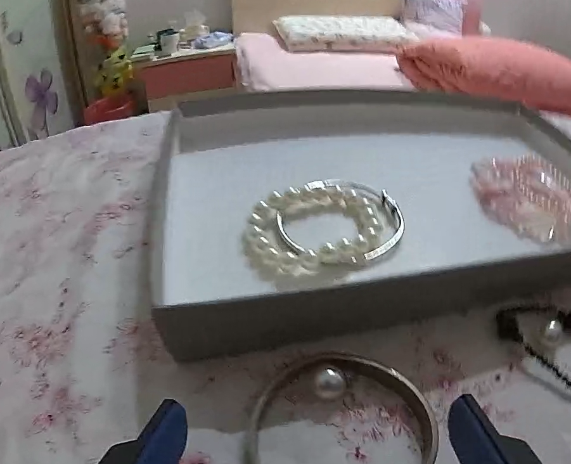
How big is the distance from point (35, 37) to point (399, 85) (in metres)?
1.547

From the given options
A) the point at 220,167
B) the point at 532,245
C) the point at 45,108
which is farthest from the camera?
the point at 45,108

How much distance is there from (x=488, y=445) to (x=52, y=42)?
6.976 ft

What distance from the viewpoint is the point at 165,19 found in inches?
72.18

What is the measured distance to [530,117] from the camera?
12.62 inches

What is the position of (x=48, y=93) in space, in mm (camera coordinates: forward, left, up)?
(1500, 1098, 687)

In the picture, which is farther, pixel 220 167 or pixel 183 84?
pixel 183 84

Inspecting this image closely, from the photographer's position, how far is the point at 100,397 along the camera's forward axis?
136 mm

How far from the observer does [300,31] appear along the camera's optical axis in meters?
1.652

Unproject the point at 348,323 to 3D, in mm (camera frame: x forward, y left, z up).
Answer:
(152, -25, -36)

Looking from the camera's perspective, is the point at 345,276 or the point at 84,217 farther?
the point at 84,217

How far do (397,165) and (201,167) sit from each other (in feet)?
0.450

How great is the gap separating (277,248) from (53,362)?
0.404ft

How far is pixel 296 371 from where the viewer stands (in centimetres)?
14.5

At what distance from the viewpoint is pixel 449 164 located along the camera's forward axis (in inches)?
10.82

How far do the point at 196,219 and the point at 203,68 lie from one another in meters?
1.756

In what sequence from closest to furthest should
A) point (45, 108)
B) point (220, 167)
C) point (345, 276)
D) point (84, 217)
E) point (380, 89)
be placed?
point (345, 276)
point (84, 217)
point (220, 167)
point (380, 89)
point (45, 108)

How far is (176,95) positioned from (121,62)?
1.157ft

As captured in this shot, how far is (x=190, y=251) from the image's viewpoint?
0.200m

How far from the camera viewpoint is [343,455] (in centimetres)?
11.9

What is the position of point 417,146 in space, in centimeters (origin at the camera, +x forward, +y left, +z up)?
(29.4, -10.2, 7.0)

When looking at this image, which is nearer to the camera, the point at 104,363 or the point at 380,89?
the point at 104,363

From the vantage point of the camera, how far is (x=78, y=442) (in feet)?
0.392
